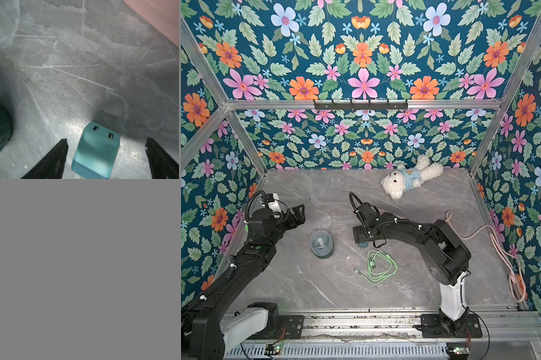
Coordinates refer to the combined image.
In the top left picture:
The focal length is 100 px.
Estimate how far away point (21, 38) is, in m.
0.14
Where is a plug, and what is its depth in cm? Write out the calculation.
Location: (96, 153)
Edges: (77, 145), (115, 159)
Span in the image = √((115 − 77)² + (159 − 145)²) = 40 px
Actual span ≈ 3.7 cm
Depth = focal length × actual span ÷ span in the image = 100 × 3.7 ÷ 40 = 9.2 cm
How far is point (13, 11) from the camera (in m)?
0.14
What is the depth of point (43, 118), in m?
0.14
